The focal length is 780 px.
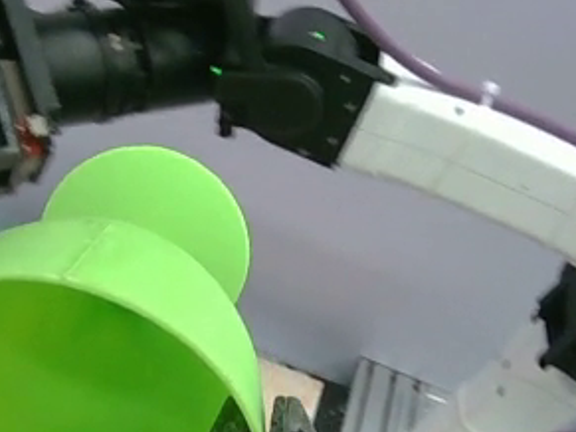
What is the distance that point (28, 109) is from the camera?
0.37 metres

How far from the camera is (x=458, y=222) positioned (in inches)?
32.55

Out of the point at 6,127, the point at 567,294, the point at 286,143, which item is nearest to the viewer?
the point at 6,127

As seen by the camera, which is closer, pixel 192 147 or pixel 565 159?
pixel 565 159

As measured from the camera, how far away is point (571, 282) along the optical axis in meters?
0.48

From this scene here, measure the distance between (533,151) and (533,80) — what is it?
335 millimetres

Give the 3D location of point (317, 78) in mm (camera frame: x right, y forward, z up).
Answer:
(15, 402, 68)

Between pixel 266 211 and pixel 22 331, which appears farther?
pixel 266 211

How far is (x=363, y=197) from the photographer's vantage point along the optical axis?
32.78 inches

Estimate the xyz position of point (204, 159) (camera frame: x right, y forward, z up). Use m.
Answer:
(-0.090, 0.848, 0.059)

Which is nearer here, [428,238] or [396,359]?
[428,238]

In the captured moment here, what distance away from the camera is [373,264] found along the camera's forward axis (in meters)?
0.88

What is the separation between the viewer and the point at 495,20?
709 millimetres

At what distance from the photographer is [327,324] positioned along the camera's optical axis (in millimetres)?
930

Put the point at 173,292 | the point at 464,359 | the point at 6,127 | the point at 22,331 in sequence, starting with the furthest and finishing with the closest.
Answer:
the point at 464,359 > the point at 6,127 > the point at 22,331 > the point at 173,292

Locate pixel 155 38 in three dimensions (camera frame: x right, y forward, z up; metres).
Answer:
(-0.068, 0.409, 0.090)

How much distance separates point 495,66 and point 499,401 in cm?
34.2

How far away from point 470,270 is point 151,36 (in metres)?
0.55

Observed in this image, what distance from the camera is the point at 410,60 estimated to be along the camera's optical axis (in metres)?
0.44

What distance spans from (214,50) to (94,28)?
0.06 meters

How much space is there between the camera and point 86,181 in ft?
0.64

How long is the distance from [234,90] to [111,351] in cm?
23.5

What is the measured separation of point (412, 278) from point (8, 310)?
0.73 metres
